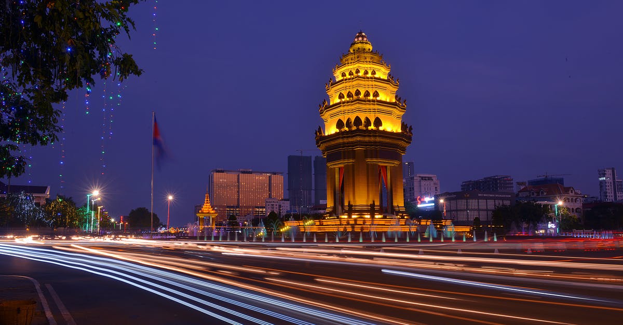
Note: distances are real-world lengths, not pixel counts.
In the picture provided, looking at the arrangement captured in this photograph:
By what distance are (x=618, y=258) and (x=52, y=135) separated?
85.2 ft

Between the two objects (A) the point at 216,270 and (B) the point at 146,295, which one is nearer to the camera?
(B) the point at 146,295

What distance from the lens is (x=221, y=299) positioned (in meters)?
12.9

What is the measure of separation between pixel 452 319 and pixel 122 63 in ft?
28.0

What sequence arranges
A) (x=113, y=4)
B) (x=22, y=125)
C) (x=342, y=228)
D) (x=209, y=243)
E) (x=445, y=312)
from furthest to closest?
(x=342, y=228)
(x=209, y=243)
(x=22, y=125)
(x=445, y=312)
(x=113, y=4)

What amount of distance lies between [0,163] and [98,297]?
4.69 m

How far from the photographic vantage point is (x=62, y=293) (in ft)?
48.4

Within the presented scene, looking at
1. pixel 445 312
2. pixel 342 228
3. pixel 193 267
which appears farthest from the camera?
pixel 342 228

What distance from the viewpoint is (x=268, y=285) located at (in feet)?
50.9

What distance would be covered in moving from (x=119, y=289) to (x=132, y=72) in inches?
321

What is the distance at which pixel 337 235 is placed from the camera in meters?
56.3

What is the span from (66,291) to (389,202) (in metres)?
55.2

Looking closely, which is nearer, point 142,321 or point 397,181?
point 142,321

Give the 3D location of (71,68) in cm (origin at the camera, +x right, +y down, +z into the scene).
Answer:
(-431, -170, 886)

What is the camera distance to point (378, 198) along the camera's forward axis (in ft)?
216

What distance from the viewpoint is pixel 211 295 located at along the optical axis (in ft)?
44.6

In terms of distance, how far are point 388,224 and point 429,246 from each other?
21584mm

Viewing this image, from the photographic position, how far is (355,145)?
6506 cm

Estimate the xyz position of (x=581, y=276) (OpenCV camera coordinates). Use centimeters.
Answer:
(942, 398, 1722)

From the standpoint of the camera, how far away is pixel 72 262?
86.8ft

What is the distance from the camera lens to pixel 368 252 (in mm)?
29797

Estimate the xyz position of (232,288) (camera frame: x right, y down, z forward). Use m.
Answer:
(-2.39, 3.81, 14.92)

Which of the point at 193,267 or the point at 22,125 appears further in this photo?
the point at 193,267
